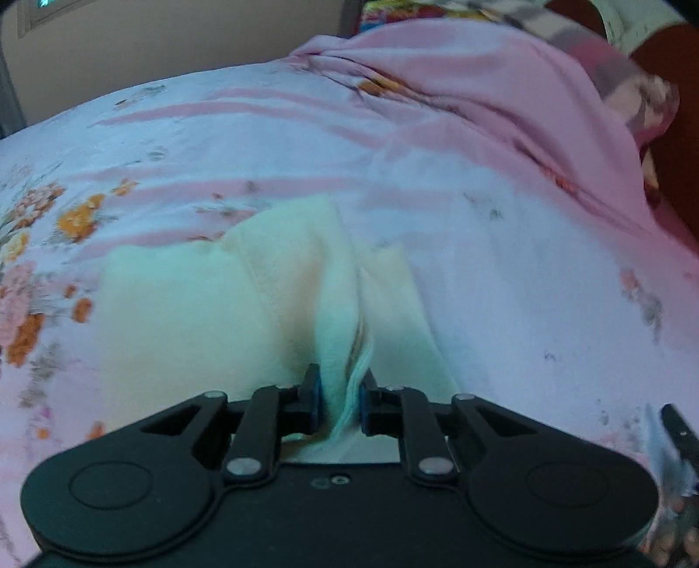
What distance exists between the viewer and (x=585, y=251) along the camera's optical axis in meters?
0.303

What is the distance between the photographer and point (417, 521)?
0.149ft

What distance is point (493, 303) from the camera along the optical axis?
9.31 inches

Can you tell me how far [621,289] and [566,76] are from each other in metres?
0.324

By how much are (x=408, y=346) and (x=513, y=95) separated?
39.1cm

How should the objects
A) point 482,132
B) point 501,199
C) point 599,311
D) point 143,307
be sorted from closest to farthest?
point 143,307
point 599,311
point 501,199
point 482,132

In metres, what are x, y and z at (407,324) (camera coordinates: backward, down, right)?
(-0.199, 0.018, 0.040)

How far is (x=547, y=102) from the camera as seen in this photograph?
0.332 m

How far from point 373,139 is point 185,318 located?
31.7 centimetres

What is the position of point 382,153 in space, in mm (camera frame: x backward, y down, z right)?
(-357, -168, 47)

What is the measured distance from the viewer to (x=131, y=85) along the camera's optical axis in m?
0.983

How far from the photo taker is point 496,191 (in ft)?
1.098

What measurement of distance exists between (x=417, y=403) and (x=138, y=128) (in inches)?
21.39

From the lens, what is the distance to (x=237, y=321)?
7.14 inches

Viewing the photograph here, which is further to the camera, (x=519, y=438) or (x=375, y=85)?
(x=375, y=85)

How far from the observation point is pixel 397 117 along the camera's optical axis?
412mm

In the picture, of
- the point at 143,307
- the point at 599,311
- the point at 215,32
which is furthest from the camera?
the point at 215,32

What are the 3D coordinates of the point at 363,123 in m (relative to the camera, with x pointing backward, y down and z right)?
(-0.403, -0.237, 0.028)

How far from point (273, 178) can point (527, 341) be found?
0.902 feet

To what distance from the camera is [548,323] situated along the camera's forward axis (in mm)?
232

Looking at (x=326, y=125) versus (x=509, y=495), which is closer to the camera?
(x=509, y=495)

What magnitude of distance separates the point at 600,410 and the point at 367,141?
1.259ft

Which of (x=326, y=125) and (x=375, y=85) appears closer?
(x=326, y=125)
